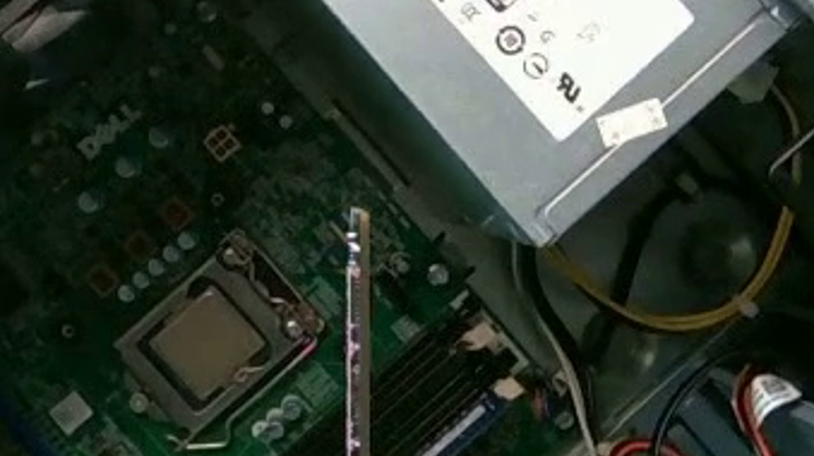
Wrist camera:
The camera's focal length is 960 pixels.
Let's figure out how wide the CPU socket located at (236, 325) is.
6.5 cm

